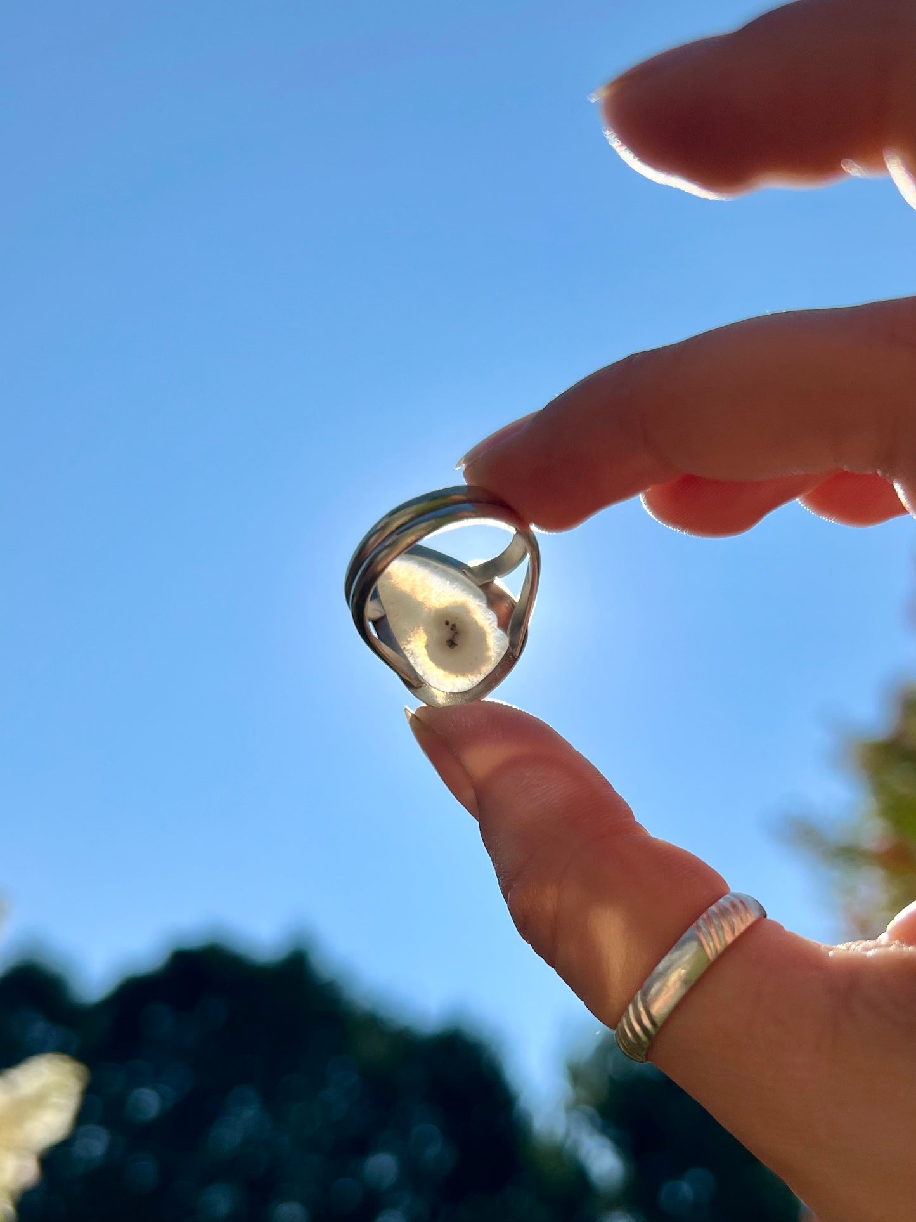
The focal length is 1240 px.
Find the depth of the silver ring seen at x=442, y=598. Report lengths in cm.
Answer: Around 14.9 cm.
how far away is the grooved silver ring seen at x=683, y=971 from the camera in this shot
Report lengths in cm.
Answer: Somewhere near 12.0 cm.
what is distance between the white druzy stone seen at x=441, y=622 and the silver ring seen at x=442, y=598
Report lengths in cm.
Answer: About 0.3 cm, straight-line.
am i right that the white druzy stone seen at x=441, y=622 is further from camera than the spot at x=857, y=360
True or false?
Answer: true
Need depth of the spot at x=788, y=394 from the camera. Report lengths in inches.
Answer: Looks like 5.3 in.
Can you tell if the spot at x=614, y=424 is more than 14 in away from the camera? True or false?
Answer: false
